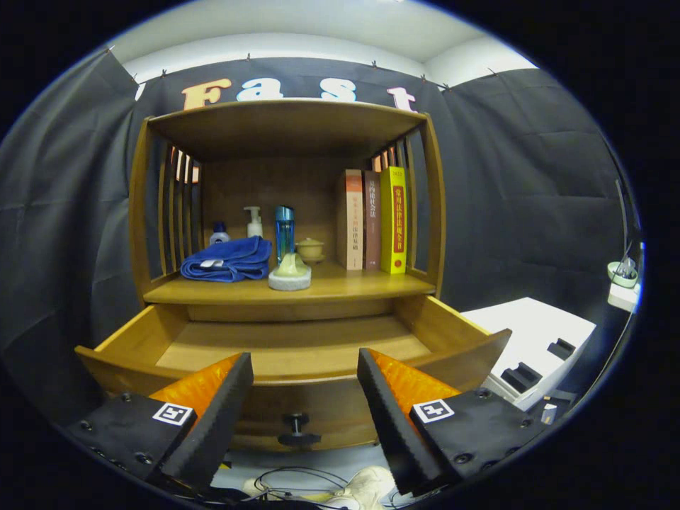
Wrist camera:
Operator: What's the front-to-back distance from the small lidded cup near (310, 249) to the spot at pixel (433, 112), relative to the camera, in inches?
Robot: about 14.7 in
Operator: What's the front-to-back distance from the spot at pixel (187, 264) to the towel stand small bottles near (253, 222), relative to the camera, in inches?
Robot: about 8.7 in
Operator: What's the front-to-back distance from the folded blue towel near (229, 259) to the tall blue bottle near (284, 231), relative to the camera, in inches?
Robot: about 7.6 in
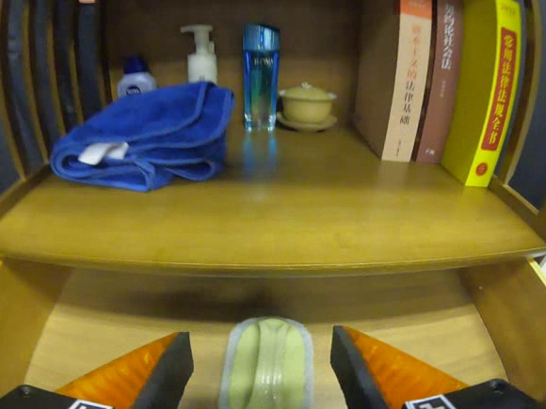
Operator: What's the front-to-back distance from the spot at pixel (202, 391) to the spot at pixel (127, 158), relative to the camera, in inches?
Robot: about 1.7 in
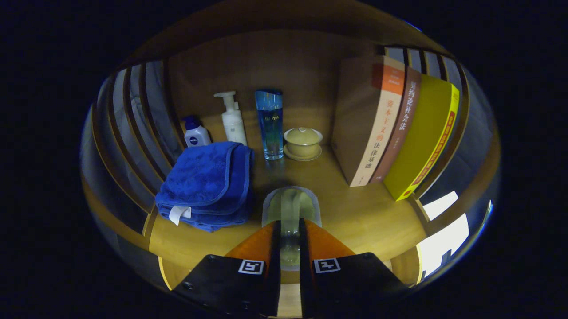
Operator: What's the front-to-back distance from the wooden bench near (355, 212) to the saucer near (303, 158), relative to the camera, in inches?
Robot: about 4.0 in
